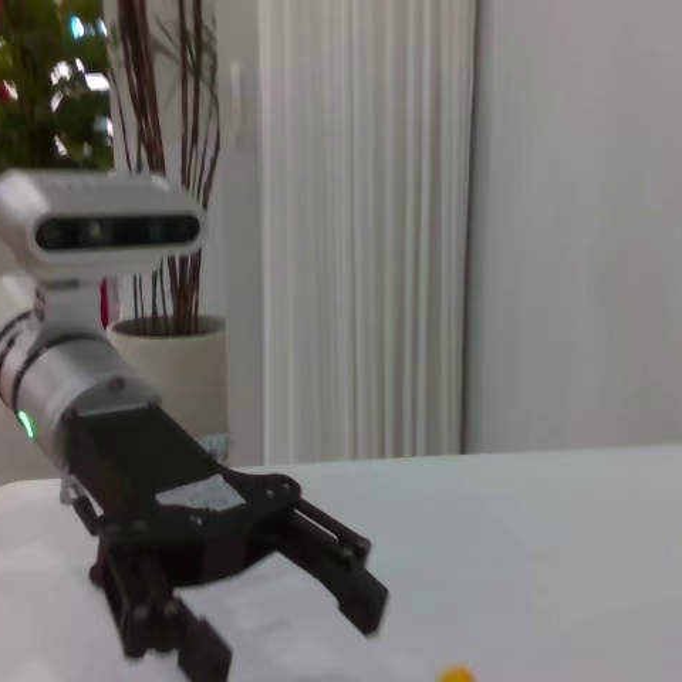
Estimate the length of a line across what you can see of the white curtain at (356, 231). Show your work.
Physical span: about 38.3 cm
Opposite edges: (262, 231), (466, 231)
Span in the image = 466 - 262 = 204 px
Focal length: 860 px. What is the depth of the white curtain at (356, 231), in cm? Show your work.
Depth = focal length * physical span / span in the image = 860 * 38.3 / 204 = 161.5 cm
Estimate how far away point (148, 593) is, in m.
0.306
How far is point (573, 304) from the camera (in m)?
1.213
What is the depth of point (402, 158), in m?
1.556
